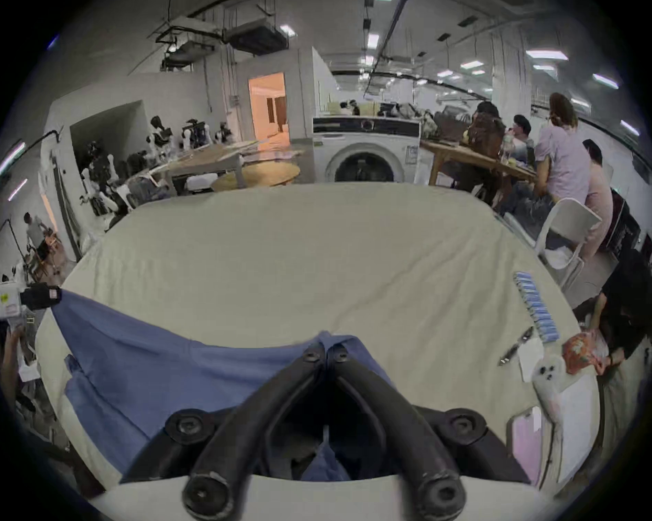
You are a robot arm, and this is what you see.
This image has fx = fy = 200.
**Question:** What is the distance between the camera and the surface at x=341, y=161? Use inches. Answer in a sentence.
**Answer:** Looking through the camera, the surface at x=341, y=161 is about 39.4 in away.

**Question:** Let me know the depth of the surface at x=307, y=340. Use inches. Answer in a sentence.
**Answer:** Relative to the camera, the surface at x=307, y=340 sits at a depth of 10.7 in.

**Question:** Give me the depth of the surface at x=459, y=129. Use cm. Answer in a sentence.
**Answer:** Relative to the camera, the surface at x=459, y=129 sits at a depth of 97.0 cm.

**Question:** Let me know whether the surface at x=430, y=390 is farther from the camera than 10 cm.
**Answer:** Yep.

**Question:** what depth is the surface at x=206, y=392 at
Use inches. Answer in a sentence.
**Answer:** In this image, the depth of the surface at x=206, y=392 is roughly 7.3 in.

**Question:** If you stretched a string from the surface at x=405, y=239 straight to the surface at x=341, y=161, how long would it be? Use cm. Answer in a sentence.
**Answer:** Between the surface at x=405, y=239 and the surface at x=341, y=161, the distance is 74.7 cm.

